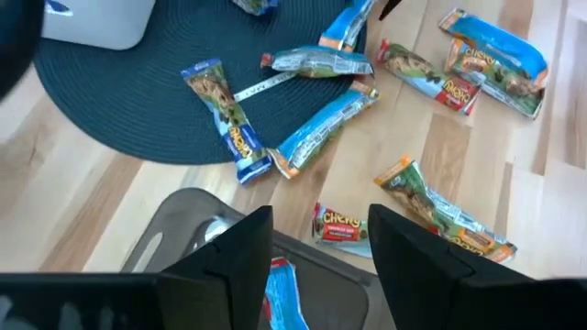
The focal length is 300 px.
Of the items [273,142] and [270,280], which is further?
[273,142]

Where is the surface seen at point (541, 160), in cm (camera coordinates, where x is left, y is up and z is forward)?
(-27.4, 0.8, 32.7)

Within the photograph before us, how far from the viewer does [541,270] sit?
29.3cm

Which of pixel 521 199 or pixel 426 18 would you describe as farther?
pixel 426 18

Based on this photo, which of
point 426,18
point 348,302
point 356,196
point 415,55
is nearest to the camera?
point 348,302

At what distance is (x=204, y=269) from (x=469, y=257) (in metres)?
0.06

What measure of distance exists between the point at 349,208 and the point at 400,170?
61 mm

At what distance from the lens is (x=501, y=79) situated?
0.33m

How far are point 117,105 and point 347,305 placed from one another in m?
0.30

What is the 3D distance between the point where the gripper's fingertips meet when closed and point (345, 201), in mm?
193

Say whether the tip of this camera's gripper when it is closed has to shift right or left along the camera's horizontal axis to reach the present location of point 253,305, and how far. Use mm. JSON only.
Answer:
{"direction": "left", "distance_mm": 21}

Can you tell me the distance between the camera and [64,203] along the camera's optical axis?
27.7 centimetres

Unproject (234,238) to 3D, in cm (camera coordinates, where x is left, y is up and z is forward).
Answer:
(1.6, -1.8, 7.7)

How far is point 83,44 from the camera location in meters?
0.33

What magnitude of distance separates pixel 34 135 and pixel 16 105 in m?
0.04

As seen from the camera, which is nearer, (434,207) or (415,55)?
(434,207)

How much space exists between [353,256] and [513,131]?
0.773 feet

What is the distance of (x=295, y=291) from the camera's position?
249 mm

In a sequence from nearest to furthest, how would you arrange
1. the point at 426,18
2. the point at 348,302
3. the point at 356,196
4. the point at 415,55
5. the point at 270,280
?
the point at 270,280 → the point at 348,302 → the point at 356,196 → the point at 415,55 → the point at 426,18

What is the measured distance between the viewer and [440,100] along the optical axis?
33.5 centimetres

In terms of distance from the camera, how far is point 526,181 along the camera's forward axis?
31.9 cm

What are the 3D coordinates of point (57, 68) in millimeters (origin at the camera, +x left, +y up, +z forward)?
(255, 107, 315)

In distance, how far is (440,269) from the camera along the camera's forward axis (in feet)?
0.20

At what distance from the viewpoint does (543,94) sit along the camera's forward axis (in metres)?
0.34

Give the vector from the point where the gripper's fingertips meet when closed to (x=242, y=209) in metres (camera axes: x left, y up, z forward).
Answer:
(0.061, -0.021, 0.179)

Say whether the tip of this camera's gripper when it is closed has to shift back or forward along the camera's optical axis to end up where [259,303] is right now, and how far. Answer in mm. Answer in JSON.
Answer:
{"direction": "back", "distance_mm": 25}

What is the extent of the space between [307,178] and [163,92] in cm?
17.9
